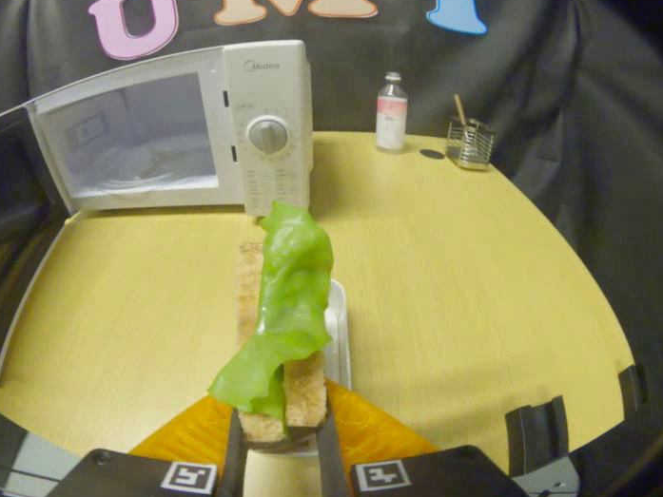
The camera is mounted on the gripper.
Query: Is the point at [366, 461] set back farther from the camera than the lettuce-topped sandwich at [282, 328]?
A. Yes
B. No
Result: B
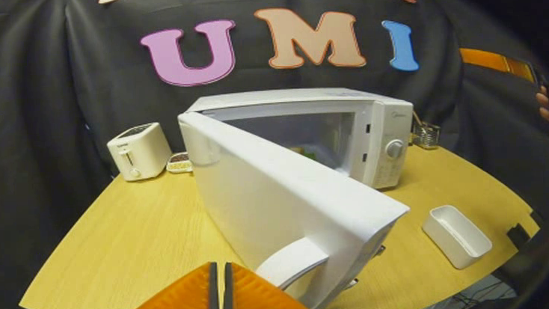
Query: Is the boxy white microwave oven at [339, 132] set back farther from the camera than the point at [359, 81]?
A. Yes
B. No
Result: B
